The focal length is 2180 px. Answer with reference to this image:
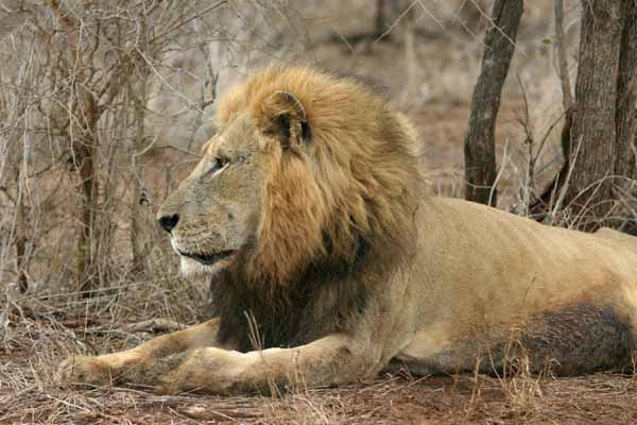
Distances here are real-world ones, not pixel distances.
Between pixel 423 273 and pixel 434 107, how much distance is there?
59.2 feet

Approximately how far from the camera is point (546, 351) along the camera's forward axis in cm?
969

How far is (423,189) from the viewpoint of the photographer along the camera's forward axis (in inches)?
362

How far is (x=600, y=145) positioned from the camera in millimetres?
12086

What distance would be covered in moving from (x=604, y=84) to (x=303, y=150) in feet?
12.6

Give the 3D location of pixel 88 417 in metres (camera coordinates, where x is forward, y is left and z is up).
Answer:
(7.89, 0.83, -0.74)

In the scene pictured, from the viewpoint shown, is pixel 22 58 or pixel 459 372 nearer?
pixel 459 372

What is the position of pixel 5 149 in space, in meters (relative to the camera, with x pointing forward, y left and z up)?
(11.08, 1.59, 0.32)

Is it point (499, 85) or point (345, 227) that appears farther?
point (499, 85)

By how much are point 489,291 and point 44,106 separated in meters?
3.04

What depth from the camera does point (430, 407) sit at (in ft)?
27.3

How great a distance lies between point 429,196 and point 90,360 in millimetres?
1793

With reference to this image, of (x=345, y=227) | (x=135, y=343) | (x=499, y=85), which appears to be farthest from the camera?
(x=499, y=85)

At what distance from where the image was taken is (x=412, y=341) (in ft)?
30.3

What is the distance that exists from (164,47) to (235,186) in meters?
3.51

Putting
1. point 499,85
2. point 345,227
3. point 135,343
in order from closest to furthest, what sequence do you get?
point 345,227 → point 135,343 → point 499,85

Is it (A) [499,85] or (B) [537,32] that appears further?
(B) [537,32]

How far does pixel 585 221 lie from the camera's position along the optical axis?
12.3m

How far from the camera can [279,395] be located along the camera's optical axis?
8.16m

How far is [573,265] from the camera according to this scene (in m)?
10.1

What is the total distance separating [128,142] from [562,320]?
10.3ft

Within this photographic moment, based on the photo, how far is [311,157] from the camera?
851 centimetres

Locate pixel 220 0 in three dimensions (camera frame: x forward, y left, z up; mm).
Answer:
(12016, 540, 1166)
